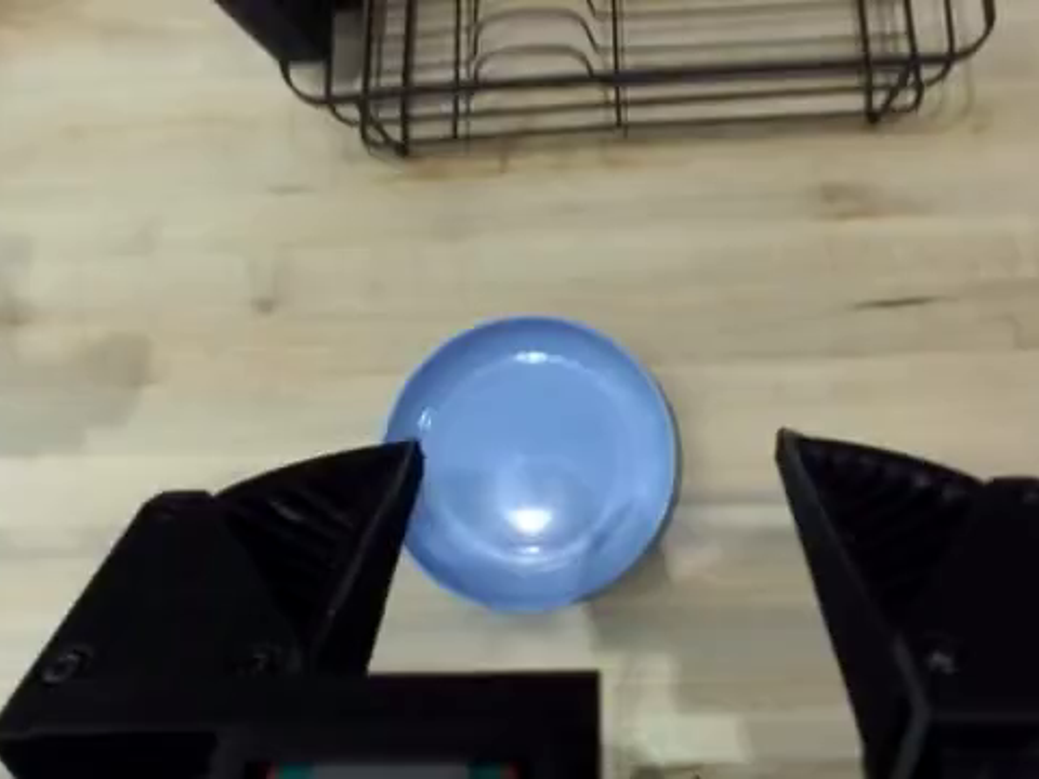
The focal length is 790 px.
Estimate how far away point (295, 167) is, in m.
0.552
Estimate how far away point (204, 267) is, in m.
0.540
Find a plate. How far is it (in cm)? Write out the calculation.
Position in the image: (531, 459)
Opposite edges: (506, 319), (564, 603)
Apparent size = √((564 - 506)² + (603 - 319)²) = 290 px
Actual size ≈ 17.5 cm
Depth = focal length · actual size / apparent size = 790 · 17.5 / 290 = 47.7 cm
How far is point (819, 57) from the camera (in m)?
0.536
